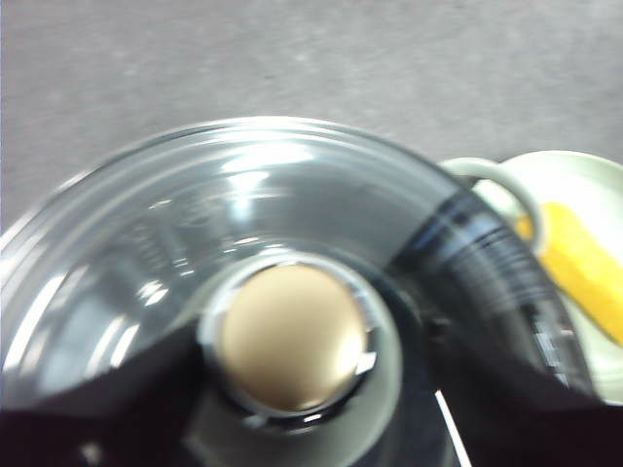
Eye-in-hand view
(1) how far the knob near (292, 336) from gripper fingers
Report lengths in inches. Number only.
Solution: 0.7
